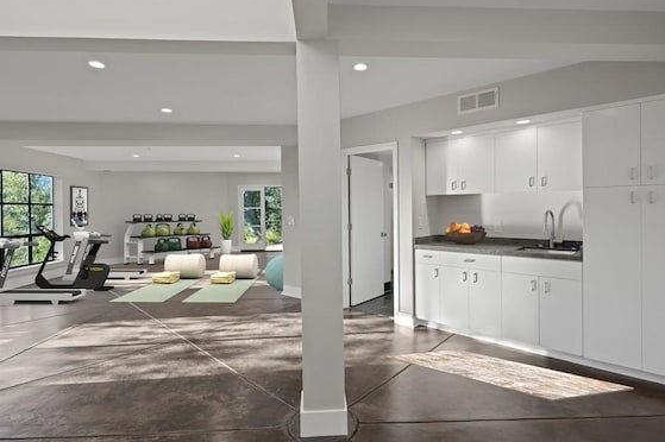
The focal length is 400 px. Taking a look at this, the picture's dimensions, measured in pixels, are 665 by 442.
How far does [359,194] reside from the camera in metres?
5.65

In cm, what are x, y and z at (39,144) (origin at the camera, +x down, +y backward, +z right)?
(-109, -578, -413)

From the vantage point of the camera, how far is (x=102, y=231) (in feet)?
35.2

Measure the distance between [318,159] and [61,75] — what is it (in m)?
2.83

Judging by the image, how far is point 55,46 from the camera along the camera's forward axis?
8.17 feet

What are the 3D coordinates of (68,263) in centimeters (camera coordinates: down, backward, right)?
(86, -849, -544)

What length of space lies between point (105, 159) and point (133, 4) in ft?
27.9

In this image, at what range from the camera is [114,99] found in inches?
174

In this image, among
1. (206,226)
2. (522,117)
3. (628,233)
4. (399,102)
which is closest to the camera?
(628,233)

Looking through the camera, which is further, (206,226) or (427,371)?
(206,226)

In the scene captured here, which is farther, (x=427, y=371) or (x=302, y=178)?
(x=427, y=371)

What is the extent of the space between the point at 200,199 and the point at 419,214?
31.1ft

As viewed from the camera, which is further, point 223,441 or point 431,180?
point 431,180

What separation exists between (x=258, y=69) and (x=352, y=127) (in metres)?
1.92

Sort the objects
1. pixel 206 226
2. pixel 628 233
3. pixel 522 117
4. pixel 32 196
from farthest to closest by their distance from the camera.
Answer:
pixel 206 226 → pixel 32 196 → pixel 522 117 → pixel 628 233

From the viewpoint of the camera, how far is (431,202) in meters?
4.92

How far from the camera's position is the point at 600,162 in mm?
3266

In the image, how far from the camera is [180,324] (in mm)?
5007

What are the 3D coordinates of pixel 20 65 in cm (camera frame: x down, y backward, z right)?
(-132, -347, -265)

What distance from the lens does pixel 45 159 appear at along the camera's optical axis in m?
8.40

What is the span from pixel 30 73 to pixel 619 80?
502 centimetres

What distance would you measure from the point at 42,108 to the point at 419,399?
516 cm

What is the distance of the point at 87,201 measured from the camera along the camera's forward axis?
9.99 m
